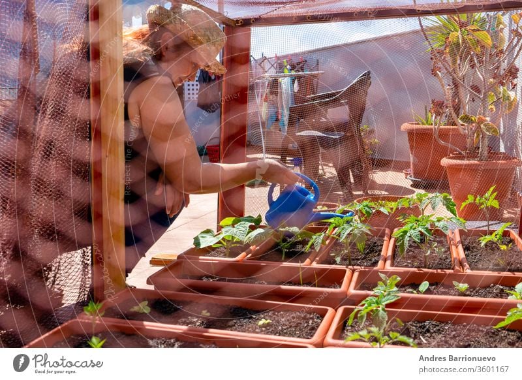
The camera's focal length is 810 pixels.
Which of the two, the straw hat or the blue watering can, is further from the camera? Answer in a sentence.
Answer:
Depth comparison of the straw hat and the blue watering can: the farther is the blue watering can.
